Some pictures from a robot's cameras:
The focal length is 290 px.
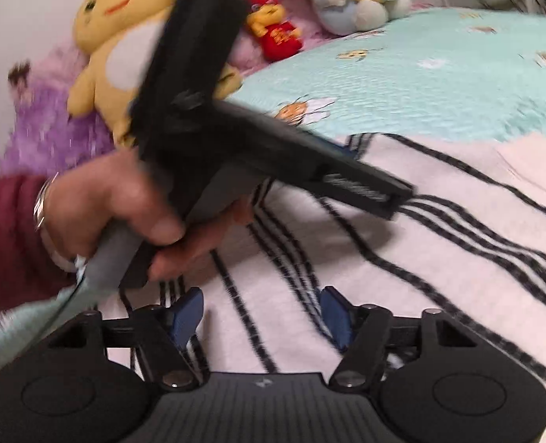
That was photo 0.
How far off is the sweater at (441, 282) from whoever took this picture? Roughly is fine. ~0.12 metres
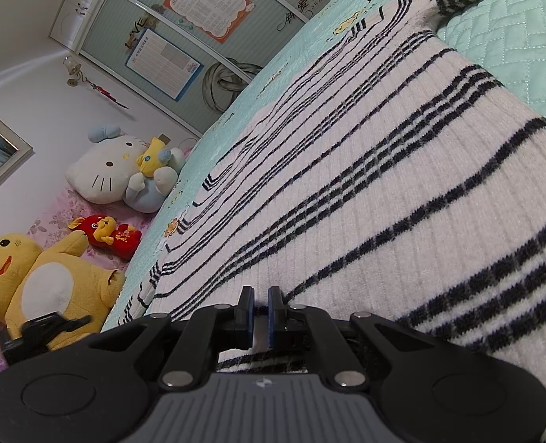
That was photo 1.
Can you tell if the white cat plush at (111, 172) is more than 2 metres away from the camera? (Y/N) N
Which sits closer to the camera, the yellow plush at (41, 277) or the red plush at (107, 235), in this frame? the yellow plush
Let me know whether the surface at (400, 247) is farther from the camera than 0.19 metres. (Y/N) N
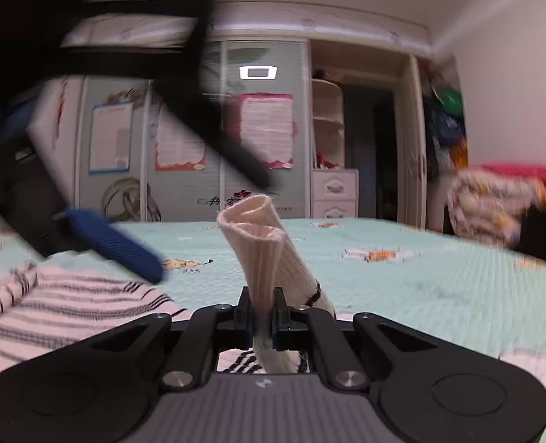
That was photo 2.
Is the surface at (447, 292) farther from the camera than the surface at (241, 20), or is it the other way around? the surface at (241, 20)
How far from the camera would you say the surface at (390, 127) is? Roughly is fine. ~3.88 metres
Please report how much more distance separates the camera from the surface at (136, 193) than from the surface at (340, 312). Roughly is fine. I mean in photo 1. ~1.21 metres
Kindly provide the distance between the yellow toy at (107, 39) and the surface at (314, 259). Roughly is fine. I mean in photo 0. ~0.92 metres
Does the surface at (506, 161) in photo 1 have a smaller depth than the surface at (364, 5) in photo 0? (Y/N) Y
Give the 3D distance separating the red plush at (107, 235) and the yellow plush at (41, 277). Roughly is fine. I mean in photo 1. ~0.43 metres
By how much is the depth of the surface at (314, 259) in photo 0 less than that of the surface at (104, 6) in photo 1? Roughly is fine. 1.52 metres
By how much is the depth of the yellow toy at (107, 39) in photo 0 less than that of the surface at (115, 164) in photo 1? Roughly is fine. 0.61 metres
